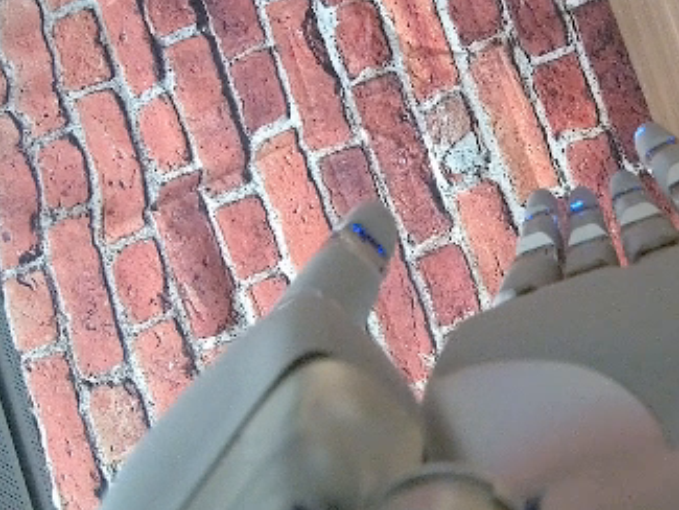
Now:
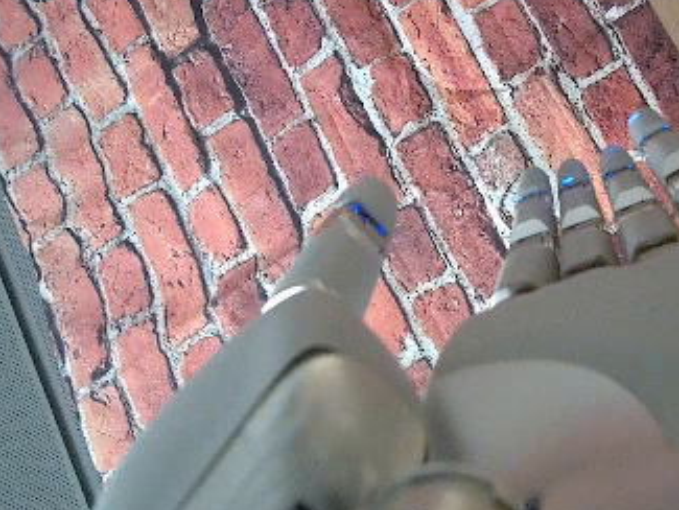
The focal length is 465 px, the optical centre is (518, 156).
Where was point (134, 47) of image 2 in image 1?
out of view
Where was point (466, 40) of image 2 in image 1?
[433, 0]
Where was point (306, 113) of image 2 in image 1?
[267, 41]
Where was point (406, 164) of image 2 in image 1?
[358, 106]
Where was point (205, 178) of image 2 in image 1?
[158, 86]
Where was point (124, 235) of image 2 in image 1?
[68, 128]
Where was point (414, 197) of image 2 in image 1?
[362, 139]
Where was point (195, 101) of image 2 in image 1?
[156, 9]
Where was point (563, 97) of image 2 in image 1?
[515, 70]
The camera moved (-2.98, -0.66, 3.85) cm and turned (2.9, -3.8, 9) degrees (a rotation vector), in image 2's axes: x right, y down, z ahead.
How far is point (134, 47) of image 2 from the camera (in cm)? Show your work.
In image 1: out of view, so can't triangulate
Depth by eye ≈ 59.6 cm
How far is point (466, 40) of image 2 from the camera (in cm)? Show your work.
In image 1: (433, 0)
Lens distortion: small, but non-square pixels can throw off triangulation
Depth by eye ≈ 54.3 cm
